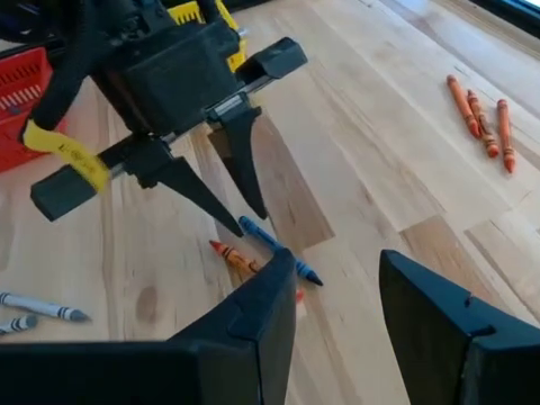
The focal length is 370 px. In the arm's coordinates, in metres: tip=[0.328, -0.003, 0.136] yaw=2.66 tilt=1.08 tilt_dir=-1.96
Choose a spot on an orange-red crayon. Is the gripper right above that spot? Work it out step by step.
Orange-red crayon: at (462, 105)
Going straight down, the gripper lands at: (366, 390)
Gap right in the image ≈ 0.118 m
Gap up in the image ≈ 0.249 m
Image right, in the arm's axes = (cos(yaw), sin(yaw)) = (cos(2.66), sin(2.66)) = (-0.886, 0.463)
Image up, in the arm's axes = (-sin(yaw), cos(yaw)) = (-0.463, -0.886)
Move = gap right × image right + gap up × image up = 0.118 × (-0.886, 0.463) + 0.249 × (-0.463, -0.886) = (-0.220, -0.166) m
Target = tip + move = (0.328, -0.003) + (-0.220, -0.166) = (0.108, -0.169) m
Length of the move = √((-0.220)² + (-0.166)²) = 0.276 m
Lined up (within 0.02 m)? 0.276 ≥ 0.02, so no
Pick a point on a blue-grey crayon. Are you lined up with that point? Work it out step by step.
Blue-grey crayon: at (252, 230)
Going straight down, the gripper lands at: (366, 390)
Gap right in the image ≈ -0.081 m
Gap up in the image ≈ 0.121 m
Image right, in the arm's axes = (cos(yaw), sin(yaw)) = (cos(2.66), sin(2.66)) = (-0.886, 0.463)
Image up, in the arm's axes = (-sin(yaw), cos(yaw)) = (-0.463, -0.886)
Move = gap right × image right + gap up × image up = -0.081 × (-0.886, 0.463) + 0.121 × (-0.463, -0.886) = (0.016, -0.145) m
Target = tip + move = (0.328, -0.003) + (0.016, -0.145) = (0.344, -0.148) m
Length of the move = √(0.016² + (-0.145)²) = 0.146 m
Lined up (within 0.02 m)? 0.146 ≥ 0.02, so no
